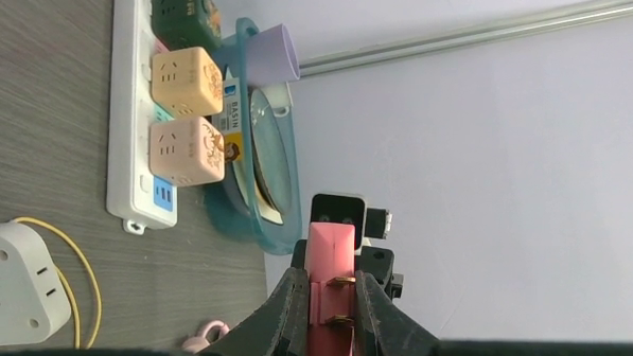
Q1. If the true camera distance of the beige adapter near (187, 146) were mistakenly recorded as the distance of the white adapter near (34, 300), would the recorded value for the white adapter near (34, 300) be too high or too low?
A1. too high

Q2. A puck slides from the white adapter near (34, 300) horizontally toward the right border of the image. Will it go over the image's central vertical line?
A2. yes

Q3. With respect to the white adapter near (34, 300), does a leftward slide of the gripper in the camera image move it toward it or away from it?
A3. toward it

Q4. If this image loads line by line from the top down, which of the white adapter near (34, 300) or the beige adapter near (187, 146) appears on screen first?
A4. the beige adapter

